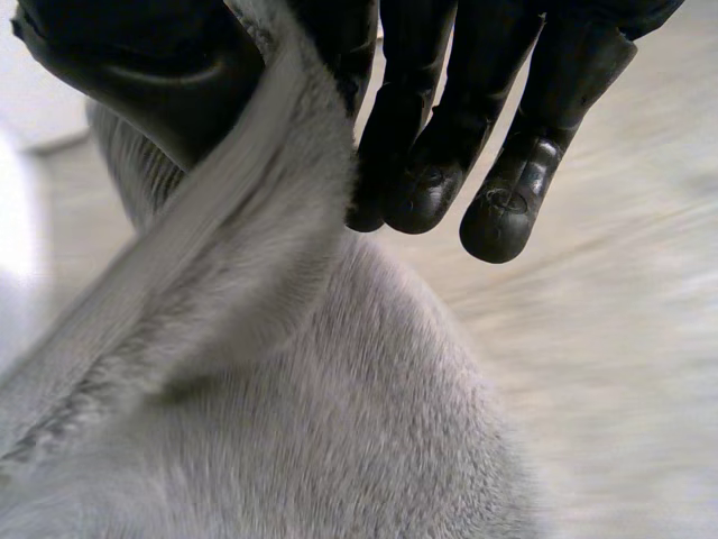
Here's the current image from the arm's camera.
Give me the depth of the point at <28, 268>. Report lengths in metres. Roughly 0.693 m.
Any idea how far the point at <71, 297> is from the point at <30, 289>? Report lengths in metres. Best guess: 0.057 m.
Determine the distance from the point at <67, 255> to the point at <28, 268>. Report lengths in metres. It comes to 0.058 m.
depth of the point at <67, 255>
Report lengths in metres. It's 0.732 m away.
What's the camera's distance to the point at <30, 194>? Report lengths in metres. Its depth is about 0.774 m.
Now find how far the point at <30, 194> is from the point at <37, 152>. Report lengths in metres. Roughly 0.103 m.
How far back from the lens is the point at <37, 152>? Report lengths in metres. Approximately 0.823 m.
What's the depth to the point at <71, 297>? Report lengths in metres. Approximately 0.696 m.
